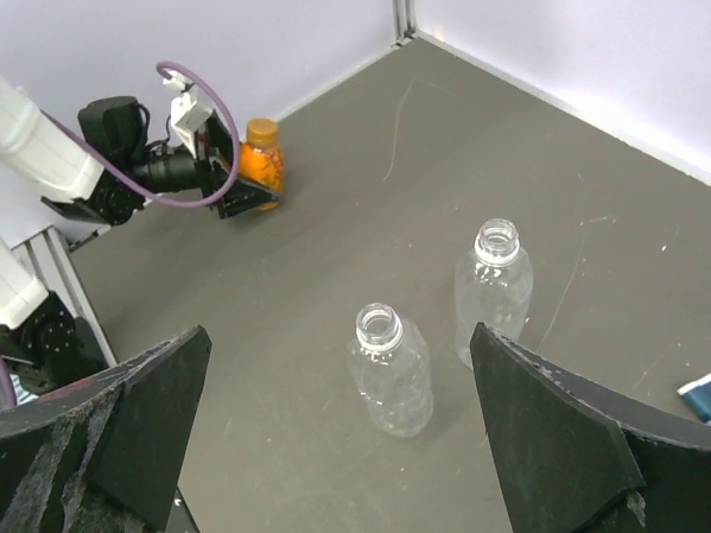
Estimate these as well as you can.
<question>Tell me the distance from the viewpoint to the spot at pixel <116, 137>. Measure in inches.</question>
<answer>20.9 in.</answer>
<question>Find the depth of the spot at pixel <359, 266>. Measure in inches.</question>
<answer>23.3 in.</answer>
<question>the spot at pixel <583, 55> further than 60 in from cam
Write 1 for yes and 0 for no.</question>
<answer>0</answer>
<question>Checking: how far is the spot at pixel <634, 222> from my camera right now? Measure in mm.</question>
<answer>564 mm.</answer>
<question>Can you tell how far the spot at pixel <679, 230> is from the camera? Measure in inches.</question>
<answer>21.6 in.</answer>
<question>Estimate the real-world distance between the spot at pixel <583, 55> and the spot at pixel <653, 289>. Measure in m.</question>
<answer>0.351 m.</answer>
